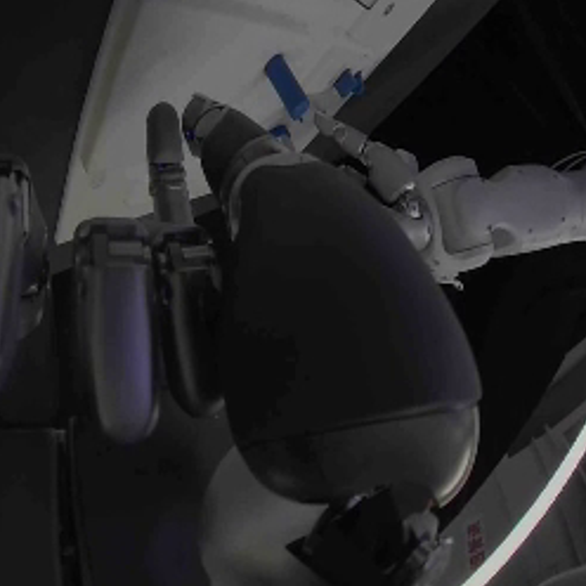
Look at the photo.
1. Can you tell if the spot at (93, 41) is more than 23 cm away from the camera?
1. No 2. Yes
1.
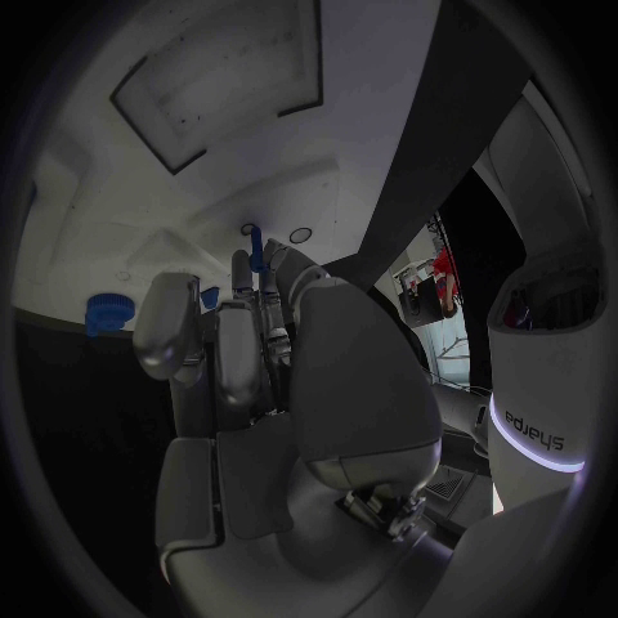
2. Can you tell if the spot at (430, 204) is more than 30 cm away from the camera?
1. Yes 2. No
2.
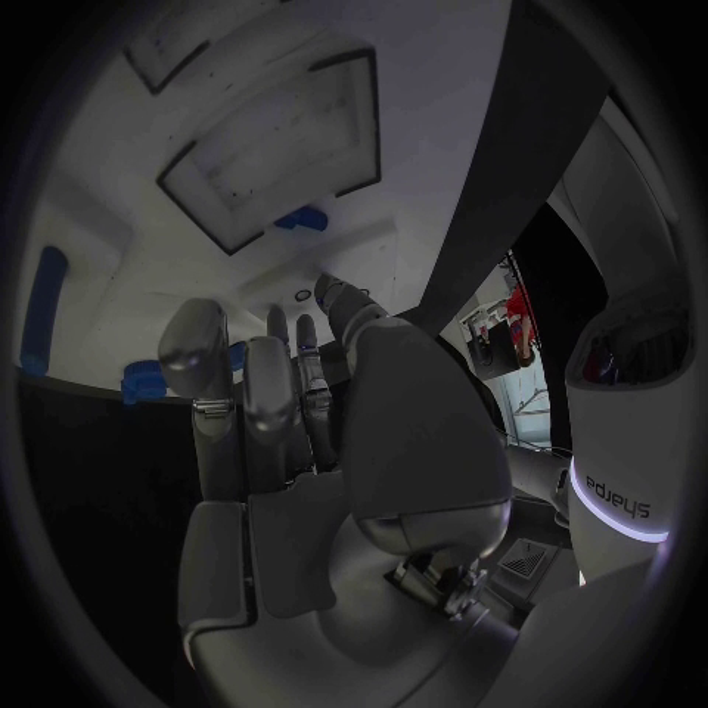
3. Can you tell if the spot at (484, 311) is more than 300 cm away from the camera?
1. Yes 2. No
2.
